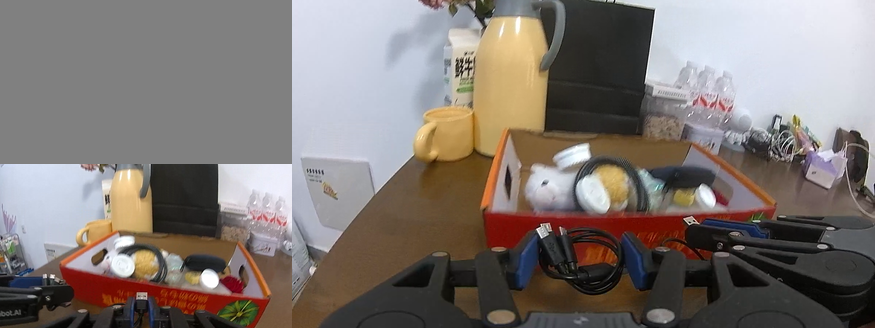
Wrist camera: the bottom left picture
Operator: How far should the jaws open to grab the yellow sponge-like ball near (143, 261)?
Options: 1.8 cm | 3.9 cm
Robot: 3.9 cm
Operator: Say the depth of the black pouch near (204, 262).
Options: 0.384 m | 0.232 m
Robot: 0.232 m
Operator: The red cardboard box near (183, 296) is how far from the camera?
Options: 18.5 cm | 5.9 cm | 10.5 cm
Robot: 18.5 cm
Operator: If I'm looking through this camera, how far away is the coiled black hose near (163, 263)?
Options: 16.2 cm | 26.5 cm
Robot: 26.5 cm
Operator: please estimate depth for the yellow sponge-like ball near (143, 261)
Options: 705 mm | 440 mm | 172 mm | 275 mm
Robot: 275 mm
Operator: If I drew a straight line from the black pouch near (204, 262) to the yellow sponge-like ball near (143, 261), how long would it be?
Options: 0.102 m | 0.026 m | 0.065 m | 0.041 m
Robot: 0.102 m
